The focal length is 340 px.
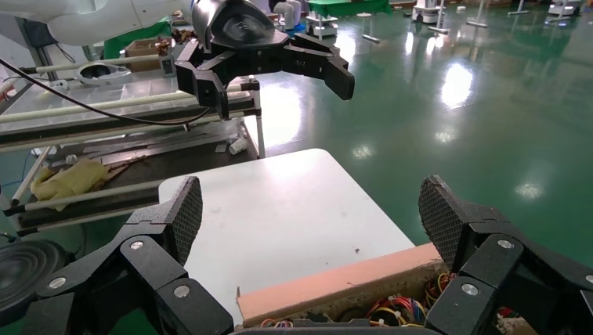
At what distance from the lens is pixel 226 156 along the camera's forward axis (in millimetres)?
1819

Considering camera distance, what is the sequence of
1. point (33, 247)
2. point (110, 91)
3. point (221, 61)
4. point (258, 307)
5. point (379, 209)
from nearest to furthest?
point (221, 61), point (258, 307), point (379, 209), point (33, 247), point (110, 91)

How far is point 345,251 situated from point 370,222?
5.03 inches

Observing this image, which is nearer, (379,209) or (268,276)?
(268,276)

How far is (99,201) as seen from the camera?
1506mm

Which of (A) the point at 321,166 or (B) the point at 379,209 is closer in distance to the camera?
(B) the point at 379,209

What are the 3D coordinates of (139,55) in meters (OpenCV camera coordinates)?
(-0.863, -0.618, 1.847)

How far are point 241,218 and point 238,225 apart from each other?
0.028m

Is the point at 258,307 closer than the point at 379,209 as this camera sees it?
Yes

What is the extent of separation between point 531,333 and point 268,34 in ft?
1.430

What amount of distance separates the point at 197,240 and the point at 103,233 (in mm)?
1362

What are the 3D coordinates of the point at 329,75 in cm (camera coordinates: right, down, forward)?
(2.8, -8.1, 30.1)

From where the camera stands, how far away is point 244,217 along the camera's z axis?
944 mm

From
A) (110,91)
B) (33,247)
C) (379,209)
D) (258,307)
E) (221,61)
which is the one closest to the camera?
(221,61)

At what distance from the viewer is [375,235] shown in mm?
870

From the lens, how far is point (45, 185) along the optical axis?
1461mm

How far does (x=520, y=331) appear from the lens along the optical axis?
38.7 cm

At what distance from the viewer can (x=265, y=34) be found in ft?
1.082

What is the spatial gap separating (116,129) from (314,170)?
81.5cm

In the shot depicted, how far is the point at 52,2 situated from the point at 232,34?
12.94 inches

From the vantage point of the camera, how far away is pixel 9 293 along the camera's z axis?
962 millimetres

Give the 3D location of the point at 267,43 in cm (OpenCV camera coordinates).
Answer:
(-2.7, -11.4, 31.2)

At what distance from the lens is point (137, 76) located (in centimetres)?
169.5
